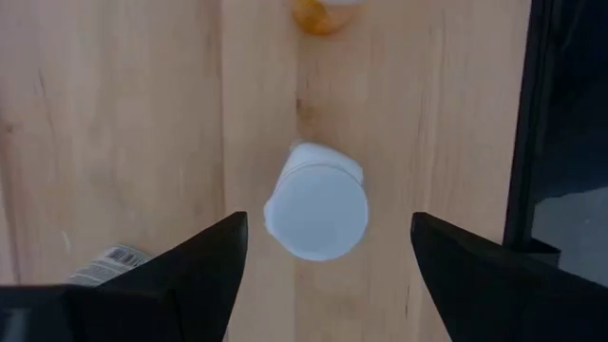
Input: How far are the pincers' tips from the orange bottle? Roughly is fine.
Output: That's about 14 cm.
